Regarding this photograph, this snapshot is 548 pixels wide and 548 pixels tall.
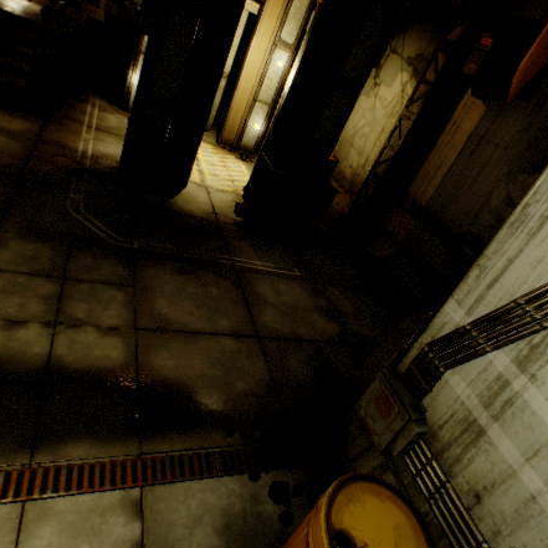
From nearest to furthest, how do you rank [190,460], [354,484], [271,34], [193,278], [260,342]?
[354,484] < [190,460] < [260,342] < [193,278] < [271,34]

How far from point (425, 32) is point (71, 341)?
987cm

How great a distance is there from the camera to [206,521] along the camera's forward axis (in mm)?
3228

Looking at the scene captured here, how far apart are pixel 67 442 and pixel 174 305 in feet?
6.82

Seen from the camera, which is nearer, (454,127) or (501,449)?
(501,449)

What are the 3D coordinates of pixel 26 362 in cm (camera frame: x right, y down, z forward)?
(-218, 78, 381)

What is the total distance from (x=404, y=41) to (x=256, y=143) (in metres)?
4.81

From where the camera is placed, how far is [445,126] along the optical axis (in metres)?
8.15

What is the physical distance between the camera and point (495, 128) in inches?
277

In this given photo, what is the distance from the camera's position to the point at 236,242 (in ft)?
23.4

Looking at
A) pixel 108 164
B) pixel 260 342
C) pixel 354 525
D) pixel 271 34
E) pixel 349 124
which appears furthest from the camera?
pixel 349 124

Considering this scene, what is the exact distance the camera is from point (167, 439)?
12.0 ft

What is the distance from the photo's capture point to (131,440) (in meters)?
3.55

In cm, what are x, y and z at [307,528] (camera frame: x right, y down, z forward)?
(21, 153, 242)

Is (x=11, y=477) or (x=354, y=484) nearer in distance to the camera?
(x=354, y=484)

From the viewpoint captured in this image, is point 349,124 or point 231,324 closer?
point 231,324

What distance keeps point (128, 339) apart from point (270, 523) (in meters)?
2.31

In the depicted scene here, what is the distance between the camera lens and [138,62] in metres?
9.87

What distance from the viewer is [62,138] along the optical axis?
7.80 meters

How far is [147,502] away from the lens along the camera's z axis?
3196 mm

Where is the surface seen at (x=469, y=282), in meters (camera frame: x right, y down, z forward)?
(1.68, 0.07, 3.26)

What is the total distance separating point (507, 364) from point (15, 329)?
436 centimetres

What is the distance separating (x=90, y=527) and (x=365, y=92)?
36.9 ft
